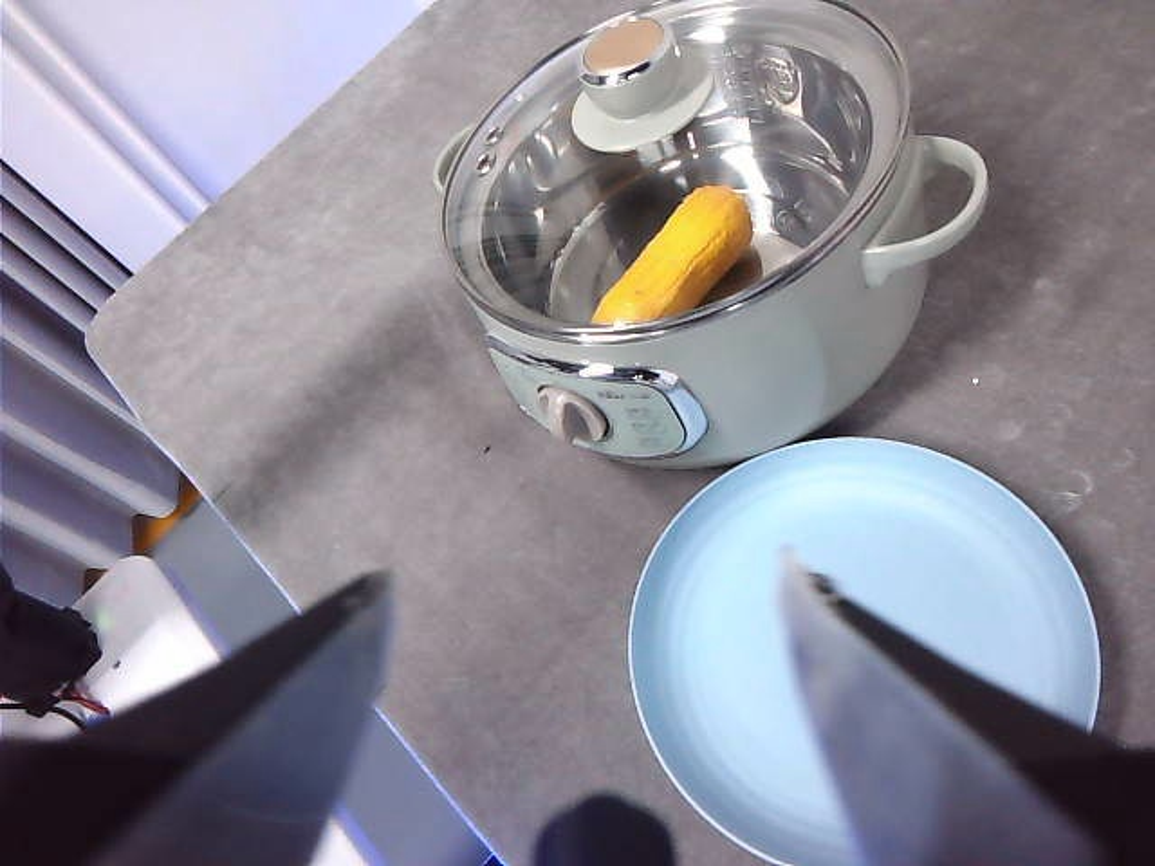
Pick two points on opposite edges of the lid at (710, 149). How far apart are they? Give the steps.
Real size ~ 23.5 cm
Endpoints: (449, 245), (904, 78)
Size in pixels = sqrt((904 - 449)**2 + (245 - 78)**2) = 485 px
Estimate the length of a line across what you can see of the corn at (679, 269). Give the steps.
Real size ~ 4.1 cm
Endpoints: (649, 244), (706, 291)
Size in pixels = sqrt((706 - 649)**2 + (291 - 244)**2) = 74 px
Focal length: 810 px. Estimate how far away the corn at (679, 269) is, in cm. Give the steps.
Distance = focal length * real size / size in pixels = 810 * 4.1 / 74 = 44.9 cm
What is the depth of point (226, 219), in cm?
78.6
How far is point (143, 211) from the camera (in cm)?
135.7
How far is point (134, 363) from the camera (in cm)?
70.9
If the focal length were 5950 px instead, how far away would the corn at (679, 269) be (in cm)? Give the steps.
Distance = focal length * real size / size in pixels = 5950 * 4.1 / 74 = 329.7 cm
